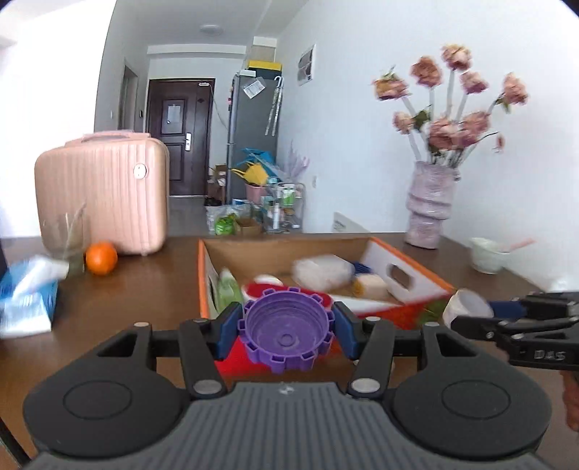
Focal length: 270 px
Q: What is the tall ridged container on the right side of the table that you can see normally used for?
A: Holding flowers
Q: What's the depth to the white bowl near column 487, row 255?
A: 537 mm.
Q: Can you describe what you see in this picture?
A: My black gripper is holding a purple notched object in front of an open box of items on a brown table, with a pink case, a vase of flowers and a dark door also in view.
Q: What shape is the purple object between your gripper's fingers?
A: It is round, with a notched, scalloped edge.
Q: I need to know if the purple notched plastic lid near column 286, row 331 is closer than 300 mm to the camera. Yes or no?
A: Yes.
